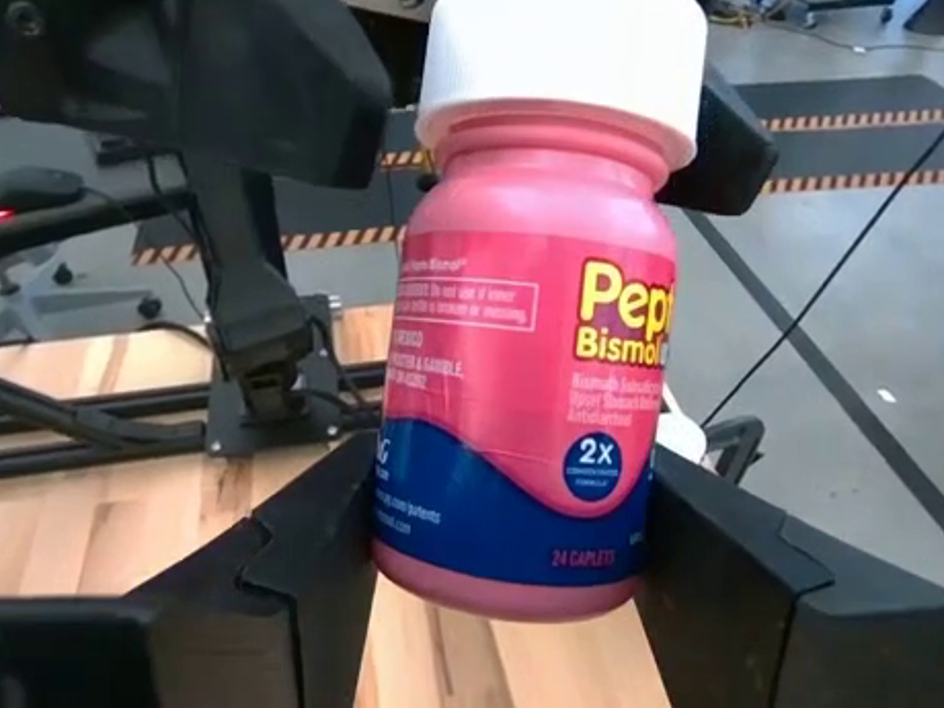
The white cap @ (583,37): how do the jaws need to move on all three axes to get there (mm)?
right: 7, up: 62 and back: 6
